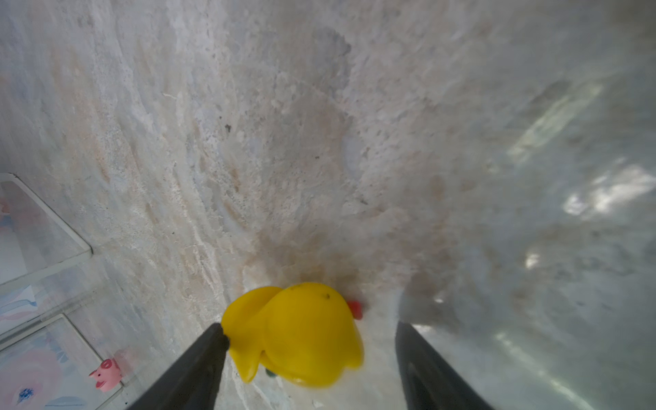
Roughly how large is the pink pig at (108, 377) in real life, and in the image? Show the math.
True size ≈ 4.3 cm
Opposite edges: (98, 366), (116, 385)
Apparent size = √((116 − 98)² + (385 − 366)²) = 26 px
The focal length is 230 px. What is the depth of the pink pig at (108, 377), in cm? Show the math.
Depth = focal length × true size / apparent size = 230 × 4.3 / 26 = 38.0 cm
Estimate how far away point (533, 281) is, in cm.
7.4
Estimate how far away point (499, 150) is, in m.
0.07
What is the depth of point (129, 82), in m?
0.14
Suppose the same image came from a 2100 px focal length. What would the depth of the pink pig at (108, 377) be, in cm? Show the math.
Depth = focal length × true size / apparent size = 2100 × 4.3 / 26 = 347.3 cm
